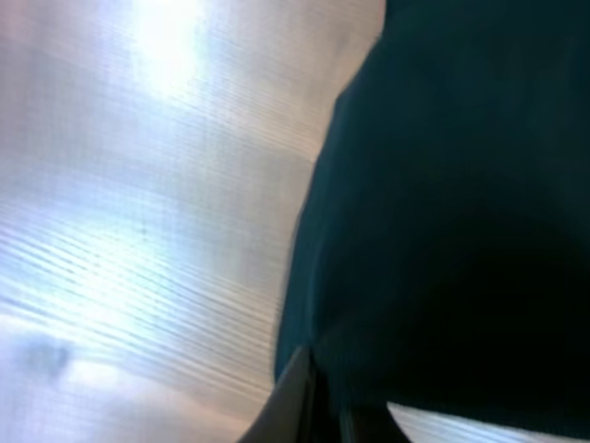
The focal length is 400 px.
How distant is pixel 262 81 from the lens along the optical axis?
30.5 cm

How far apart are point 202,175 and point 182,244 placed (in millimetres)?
60

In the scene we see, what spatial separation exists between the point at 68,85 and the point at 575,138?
381mm

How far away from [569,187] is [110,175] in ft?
1.158

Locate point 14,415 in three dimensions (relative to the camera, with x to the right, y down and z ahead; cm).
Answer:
(-25.5, 17.7, 38.5)

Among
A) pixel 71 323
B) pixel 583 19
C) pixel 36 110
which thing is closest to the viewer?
pixel 583 19

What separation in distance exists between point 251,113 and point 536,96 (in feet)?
0.702

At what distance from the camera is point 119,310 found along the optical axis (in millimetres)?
356

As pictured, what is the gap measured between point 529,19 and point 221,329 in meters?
0.346

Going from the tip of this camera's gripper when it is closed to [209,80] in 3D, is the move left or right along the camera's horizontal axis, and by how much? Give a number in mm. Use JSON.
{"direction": "left", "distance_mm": 71}

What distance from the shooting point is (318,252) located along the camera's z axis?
32.1 cm

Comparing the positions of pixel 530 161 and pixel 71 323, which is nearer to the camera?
pixel 530 161

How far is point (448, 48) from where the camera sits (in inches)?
11.22

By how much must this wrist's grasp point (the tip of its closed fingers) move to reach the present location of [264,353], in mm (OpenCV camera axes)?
(-34, 85, 266)

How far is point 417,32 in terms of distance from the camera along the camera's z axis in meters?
0.287

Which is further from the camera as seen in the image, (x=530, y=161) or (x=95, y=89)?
(x=95, y=89)

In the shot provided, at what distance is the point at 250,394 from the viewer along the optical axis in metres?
0.372

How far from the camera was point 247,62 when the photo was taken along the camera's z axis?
30.2cm

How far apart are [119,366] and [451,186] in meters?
0.324

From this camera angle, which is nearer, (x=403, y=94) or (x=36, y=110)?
(x=403, y=94)

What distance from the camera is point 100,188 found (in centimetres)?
33.1

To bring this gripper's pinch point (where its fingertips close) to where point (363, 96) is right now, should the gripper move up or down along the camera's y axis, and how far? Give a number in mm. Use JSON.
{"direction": "up", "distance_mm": 129}

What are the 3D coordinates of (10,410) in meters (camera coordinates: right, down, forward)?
(-0.258, 0.172, 0.384)

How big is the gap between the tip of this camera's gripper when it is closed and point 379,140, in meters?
0.234

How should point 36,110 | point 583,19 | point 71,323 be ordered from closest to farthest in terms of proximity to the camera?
1. point 583,19
2. point 36,110
3. point 71,323

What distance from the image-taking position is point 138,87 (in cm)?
31.1

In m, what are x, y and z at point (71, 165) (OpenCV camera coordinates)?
(-0.174, -0.044, 0.327)
